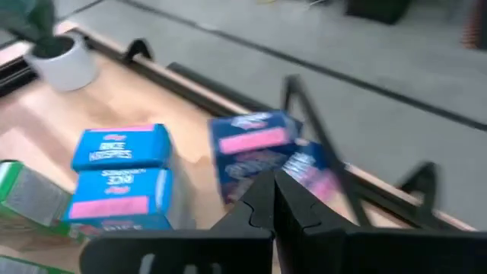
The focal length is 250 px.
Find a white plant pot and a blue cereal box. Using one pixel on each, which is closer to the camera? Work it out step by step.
White plant pot: pixel (68, 71), depth ~ 48.2 cm
Blue cereal box: pixel (254, 145), depth ~ 17.7 cm
Compare the depths: 17.7 < 48.2
Closer to the camera: blue cereal box
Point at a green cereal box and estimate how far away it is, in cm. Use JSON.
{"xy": [34, 200], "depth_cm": 21.2}
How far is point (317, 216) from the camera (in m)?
0.065
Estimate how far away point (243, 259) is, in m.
0.034
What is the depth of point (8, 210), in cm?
19.3
